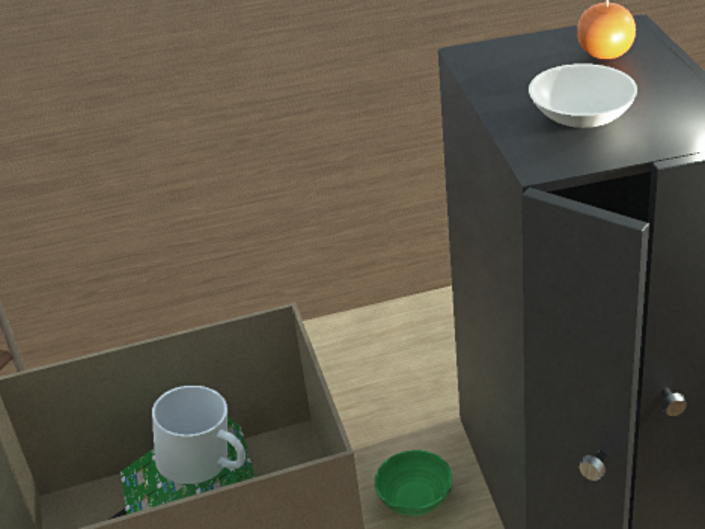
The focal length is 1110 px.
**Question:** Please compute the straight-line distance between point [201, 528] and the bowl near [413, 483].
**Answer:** About 0.35m.

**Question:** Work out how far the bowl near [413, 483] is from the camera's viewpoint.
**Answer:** About 1.54m.

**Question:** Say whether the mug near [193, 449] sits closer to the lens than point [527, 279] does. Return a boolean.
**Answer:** False

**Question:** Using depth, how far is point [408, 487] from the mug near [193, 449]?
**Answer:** About 0.32m.

